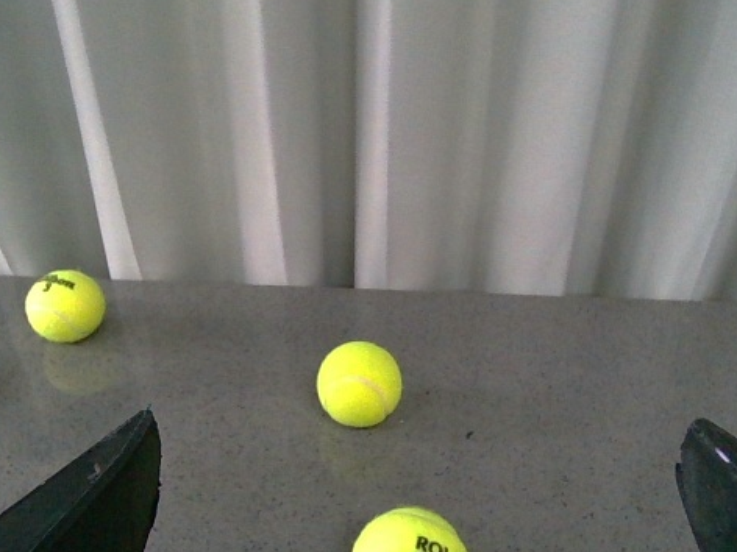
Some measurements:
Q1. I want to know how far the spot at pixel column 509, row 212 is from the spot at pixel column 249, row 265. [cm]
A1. Around 30.2 cm

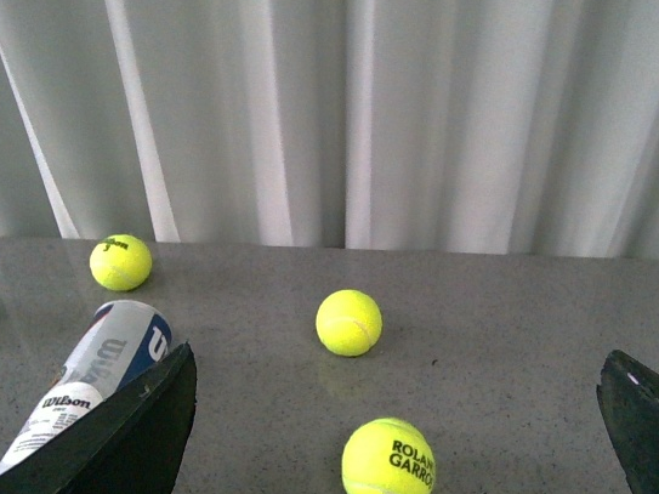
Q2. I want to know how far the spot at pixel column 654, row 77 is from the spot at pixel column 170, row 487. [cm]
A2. Around 66.4 cm

